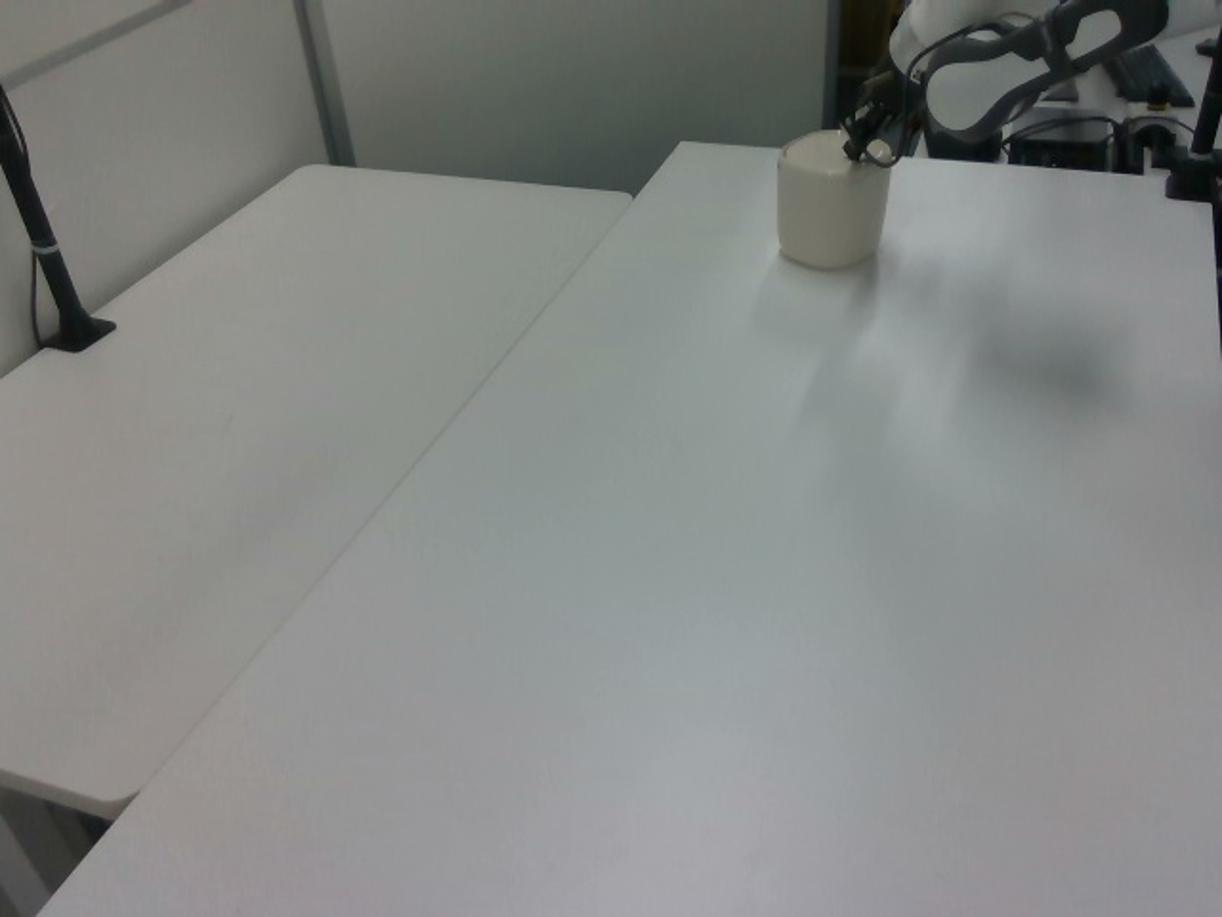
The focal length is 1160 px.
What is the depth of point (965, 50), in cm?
113.6
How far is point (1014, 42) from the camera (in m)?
1.092
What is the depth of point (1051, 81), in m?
1.087
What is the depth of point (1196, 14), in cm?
100.0
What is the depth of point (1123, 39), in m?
1.025
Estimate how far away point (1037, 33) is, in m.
1.072
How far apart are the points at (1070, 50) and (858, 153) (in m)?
0.419
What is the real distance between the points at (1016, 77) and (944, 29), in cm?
15.4
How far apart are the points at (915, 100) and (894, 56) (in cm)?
6.0
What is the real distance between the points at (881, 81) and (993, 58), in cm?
23.4
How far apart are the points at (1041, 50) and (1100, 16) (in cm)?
6.1
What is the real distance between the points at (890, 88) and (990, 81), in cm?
21.7
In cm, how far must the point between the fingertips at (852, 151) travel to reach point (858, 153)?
1.8
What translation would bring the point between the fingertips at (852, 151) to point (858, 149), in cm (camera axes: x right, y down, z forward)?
0.3, 0.3, -2.1
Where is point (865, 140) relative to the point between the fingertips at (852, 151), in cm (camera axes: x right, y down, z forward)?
0.6, -0.1, -5.1
